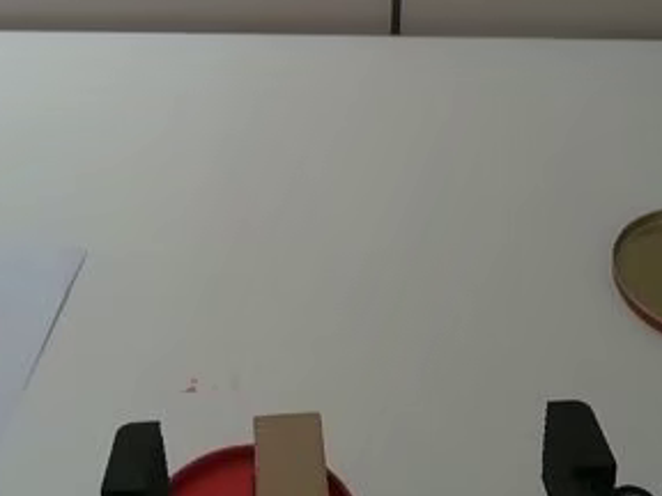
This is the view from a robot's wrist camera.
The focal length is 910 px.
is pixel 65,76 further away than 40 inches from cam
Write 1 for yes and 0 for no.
0
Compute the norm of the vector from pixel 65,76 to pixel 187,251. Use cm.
13.4 centimetres or so.
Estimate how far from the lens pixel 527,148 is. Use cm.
The depth is 38.8 centimetres.
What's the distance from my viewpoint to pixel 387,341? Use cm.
Its depth is about 31.5 centimetres.
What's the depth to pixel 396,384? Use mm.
Close to 302 millimetres.
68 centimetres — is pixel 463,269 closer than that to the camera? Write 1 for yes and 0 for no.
1
